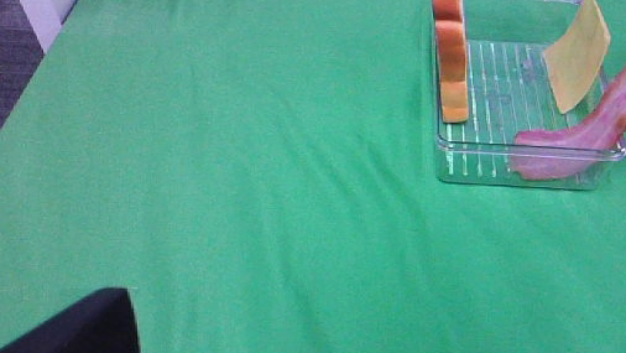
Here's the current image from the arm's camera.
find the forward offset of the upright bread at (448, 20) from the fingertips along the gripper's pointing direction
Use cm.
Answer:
Close to 33.5 centimeters.
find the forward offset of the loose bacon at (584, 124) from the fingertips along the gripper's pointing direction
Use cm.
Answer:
Close to 35.2 centimeters.
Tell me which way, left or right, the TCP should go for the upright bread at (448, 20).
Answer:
Pretty sure it's right.
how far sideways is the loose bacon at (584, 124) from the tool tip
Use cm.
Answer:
It's 16.1 centimeters to the right.
